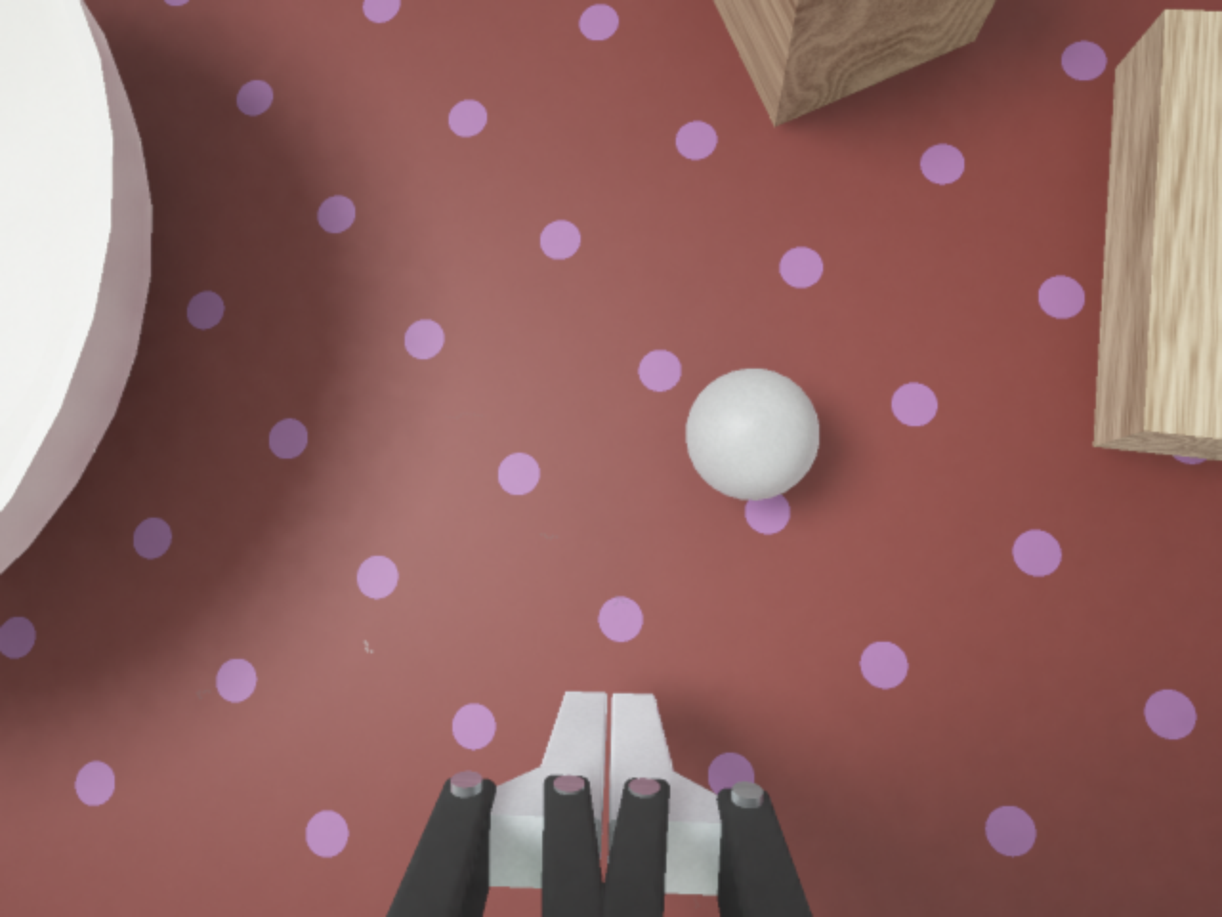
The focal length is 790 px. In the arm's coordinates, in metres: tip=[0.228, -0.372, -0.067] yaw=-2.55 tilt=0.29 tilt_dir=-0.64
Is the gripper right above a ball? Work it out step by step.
Ball: at (753, 434)
Spot straight below the gripper: (619, 702)
Gap right in the image: about 0.027 m
Gap up in the image: about 0.056 m
Image right, in the arm's axes = (cos(yaw), sin(yaw)) = (cos(-2.55), sin(-2.55)) = (-0.830, -0.558)
Image up, in the arm's axes = (-sin(yaw), cos(yaw)) = (0.558, -0.830)
Move = gap right * image right + gap up * image up = 0.027 * (-0.830, -0.558) + 0.056 * (0.558, -0.830) = (0.009, -0.062) m
Target = tip + move = (0.228, -0.372) + (0.009, -0.062) = (0.237, -0.434) m
Distance to move = sqrt(0.009^2 + (-0.062)^2) = 0.063 m
Lined up (within 0.02 m)? 0.063 >= 0.02, so no
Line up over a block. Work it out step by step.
Block: at (1165, 245)
Spot straight below the gripper: (619, 702)
Gap right in the image: about 0.109 m
Gap up in the image: about 0.097 m
Image right, in the arm's axes = (cos(yaw), sin(yaw)) = (cos(-2.55), sin(-2.55)) = (-0.830, -0.558)
Image up, in the arm's axes = (-sin(yaw), cos(yaw)) = (0.558, -0.830)
Move = gap right * image right + gap up * image up = 0.109 * (-0.830, -0.558) + 0.097 * (0.558, -0.830) = (-0.036, -0.141) m
Target = tip + move = (0.228, -0.372) + (-0.036, -0.141) = (0.192, -0.513) m
Distance to move = sqrt((-0.036)^2 + (-0.141)^2) = 0.146 m
Already lined up (within 0.02 m)? 0.146 >= 0.02, so no
